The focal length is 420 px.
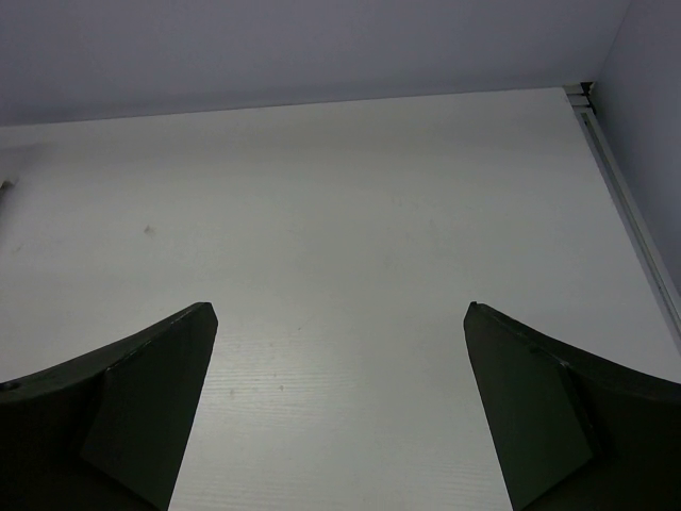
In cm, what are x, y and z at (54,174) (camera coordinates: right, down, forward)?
(-45.3, -12.8, 66.6)

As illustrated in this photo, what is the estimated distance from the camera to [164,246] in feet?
1.823

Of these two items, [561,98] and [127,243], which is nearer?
[127,243]

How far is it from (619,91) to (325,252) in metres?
0.488

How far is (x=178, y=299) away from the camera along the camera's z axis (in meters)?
0.507

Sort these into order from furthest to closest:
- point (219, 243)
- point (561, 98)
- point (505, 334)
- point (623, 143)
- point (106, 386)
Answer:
point (561, 98)
point (623, 143)
point (219, 243)
point (505, 334)
point (106, 386)

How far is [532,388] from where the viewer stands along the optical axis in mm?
95

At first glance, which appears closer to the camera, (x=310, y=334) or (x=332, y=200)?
(x=310, y=334)

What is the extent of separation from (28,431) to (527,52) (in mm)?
743

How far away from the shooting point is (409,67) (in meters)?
0.662

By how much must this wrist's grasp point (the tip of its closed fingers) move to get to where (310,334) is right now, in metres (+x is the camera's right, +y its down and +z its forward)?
(-0.029, 0.068, 0.314)

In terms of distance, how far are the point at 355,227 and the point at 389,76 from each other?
29.4 centimetres

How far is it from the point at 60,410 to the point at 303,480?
362mm

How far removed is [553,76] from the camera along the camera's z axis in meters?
0.663

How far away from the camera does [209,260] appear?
53.5 cm

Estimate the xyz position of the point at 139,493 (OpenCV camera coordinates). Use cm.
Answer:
(-4.5, 5.5, 9.6)

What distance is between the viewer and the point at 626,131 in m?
0.582

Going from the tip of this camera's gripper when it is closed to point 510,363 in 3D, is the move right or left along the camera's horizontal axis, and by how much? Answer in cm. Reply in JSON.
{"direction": "right", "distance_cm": 4.5}

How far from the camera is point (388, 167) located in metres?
0.590

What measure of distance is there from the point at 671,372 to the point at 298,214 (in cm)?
43.9

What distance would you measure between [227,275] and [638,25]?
63.2 cm

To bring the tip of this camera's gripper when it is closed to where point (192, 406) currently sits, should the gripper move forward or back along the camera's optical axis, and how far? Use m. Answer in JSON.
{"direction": "back", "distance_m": 0.021}

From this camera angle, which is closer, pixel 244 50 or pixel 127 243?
pixel 127 243

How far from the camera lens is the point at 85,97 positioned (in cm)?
73.2

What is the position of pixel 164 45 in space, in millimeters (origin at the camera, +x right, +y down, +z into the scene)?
(-269, -325, 647)

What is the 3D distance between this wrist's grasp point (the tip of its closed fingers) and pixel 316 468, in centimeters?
29.7

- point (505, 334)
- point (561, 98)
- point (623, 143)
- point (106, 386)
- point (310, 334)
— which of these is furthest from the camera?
point (561, 98)
